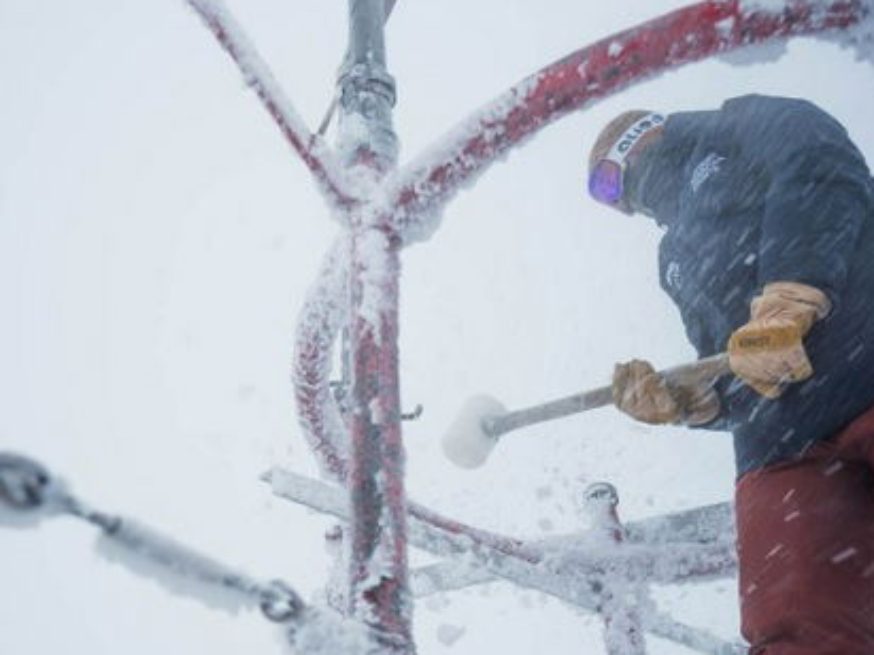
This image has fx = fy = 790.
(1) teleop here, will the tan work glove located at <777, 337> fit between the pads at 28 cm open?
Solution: Yep.
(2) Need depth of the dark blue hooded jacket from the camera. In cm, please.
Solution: Around 128 cm.
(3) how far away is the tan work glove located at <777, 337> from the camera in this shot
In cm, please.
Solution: Around 126 cm.
